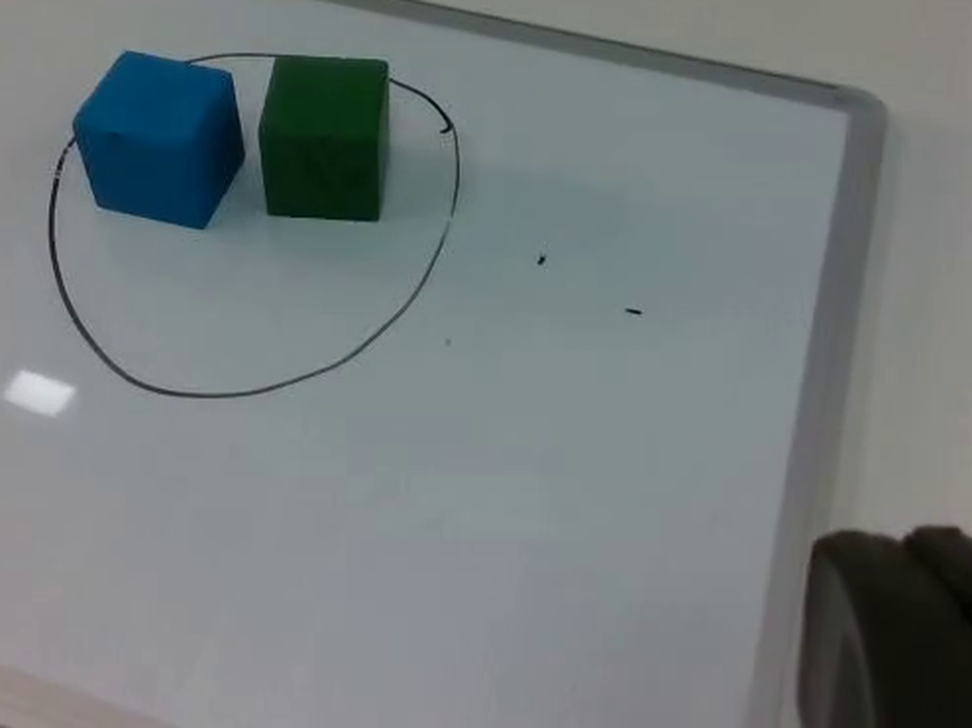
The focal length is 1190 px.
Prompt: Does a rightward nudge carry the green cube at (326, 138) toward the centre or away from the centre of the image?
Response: toward the centre

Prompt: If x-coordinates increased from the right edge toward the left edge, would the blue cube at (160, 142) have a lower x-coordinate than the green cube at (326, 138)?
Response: no

